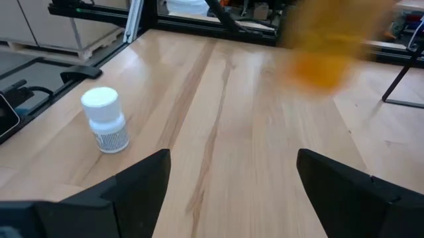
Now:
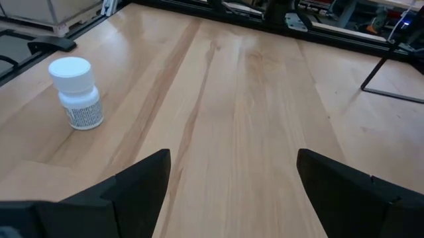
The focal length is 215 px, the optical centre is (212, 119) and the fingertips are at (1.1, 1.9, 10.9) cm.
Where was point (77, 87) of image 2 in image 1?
[105, 115]
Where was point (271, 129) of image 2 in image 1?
[290, 146]
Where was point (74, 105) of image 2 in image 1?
[103, 131]
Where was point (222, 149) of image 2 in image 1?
[243, 168]
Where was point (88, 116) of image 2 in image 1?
[115, 140]
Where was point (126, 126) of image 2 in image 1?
[149, 149]
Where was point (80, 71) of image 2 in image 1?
[108, 101]
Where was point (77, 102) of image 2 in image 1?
[106, 128]
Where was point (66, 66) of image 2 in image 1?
[96, 97]
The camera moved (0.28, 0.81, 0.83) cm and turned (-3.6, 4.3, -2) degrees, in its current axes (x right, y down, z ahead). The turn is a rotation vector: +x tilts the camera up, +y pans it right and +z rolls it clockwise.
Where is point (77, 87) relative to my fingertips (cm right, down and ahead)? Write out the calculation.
In image 1: (105, 115)
Lens distortion: small
Corrected for the turn = (105, 115) rotated by (3.6, -4.3, 2) degrees = (84, 97)
Disparity in y = 97 − 87 = 10 px
Pixels from centre = 97 − 119 = -22 px
Depth = (focal length × move down − pixels from centre × move ahead) / disparity = (215 × 0.81 − (-22) × 0.83) / 10 = (174.15 − (-18.26)) / 10 = 192.41 / 10 = 19.2 cm
Right of the camera ≈ -12.3 cm
Down from the camera ≈ -2.9 cm
Offset = (right, down, depth) − fingertips = (-12.3, -2.9, 19.2) − (1.1, 1.9, 10.9) = (-13.4, -4.8, 8.3) cm
Is that point where the fingertips would close? no
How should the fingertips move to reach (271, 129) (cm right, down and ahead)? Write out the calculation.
In image 1: (290, 146)
Lens distortion: small
Corrected for the turn = (290, 146) rotated by (3.6, -4.3, 2) degrees = (271, 134)
Disparity in y = 134 − 129 = 5 px, too small to triangulate
Estimated depth ≈ 27.3 cm
Right of the camera = (x − centre x) × depth / focal length = (271 − 212) × 27.3 / 215 = 7.5 cm
Down from the camera = (y − centre y) × depth / focal length = (129 − 119) × 27.3 / 215 = 1.3 cm
Offset = (right, down, depth) − fingertips = (7.5, 1.3, 27.3) − (1.1, 1.9, 10.9) = (6.4, -0.6, 16.4) cm
Is that point where the fingertips would close? no
